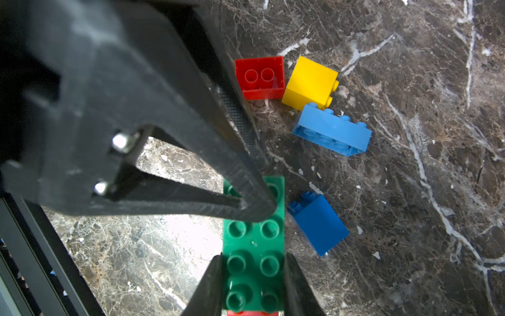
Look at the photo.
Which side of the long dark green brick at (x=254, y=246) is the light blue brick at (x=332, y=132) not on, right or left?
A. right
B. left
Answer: B
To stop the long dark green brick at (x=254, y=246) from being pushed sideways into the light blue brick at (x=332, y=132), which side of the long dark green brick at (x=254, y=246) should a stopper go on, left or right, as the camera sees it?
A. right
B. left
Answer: A
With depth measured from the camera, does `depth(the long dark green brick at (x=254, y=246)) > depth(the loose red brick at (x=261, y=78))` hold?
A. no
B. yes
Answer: A
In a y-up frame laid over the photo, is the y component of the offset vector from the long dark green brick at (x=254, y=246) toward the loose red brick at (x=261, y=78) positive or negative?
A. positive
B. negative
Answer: A
